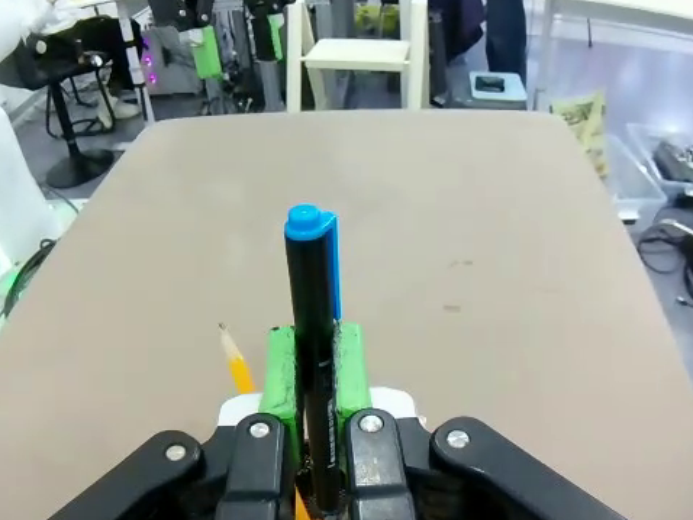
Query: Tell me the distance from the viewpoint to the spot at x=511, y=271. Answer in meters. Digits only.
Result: 0.442
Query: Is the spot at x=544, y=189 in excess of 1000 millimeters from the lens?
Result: nope
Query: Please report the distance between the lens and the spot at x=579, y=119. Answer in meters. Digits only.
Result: 2.041
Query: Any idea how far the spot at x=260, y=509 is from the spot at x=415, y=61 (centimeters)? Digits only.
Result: 146.8
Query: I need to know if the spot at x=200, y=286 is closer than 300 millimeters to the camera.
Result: nope
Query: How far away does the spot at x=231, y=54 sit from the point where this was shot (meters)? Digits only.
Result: 2.343
